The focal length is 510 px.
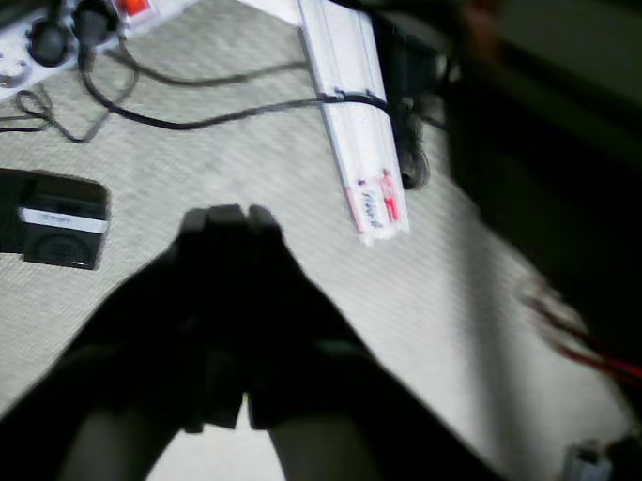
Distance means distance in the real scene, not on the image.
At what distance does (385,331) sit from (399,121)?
35.7 cm

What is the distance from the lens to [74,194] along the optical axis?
548 millimetres

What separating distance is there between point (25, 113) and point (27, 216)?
0.367 feet

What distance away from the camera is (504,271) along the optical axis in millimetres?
760

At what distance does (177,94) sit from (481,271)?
18.58 inches

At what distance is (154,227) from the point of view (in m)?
0.61

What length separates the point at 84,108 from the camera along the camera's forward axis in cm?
51.2

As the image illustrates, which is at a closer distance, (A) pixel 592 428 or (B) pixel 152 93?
(B) pixel 152 93

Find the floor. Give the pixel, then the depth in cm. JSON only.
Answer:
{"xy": [212, 168], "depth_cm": 57.9}

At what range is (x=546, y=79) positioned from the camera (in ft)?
0.52

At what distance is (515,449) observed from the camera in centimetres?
103.2

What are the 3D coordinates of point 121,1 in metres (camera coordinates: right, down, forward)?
(-0.166, -0.200, 0.407)

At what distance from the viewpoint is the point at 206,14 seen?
496 mm

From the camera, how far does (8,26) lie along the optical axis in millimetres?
386

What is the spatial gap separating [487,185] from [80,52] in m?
0.37

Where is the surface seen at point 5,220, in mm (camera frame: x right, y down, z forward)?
(-355, -23, 520)

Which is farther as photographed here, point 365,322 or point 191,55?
point 365,322

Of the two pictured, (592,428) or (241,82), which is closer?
(241,82)
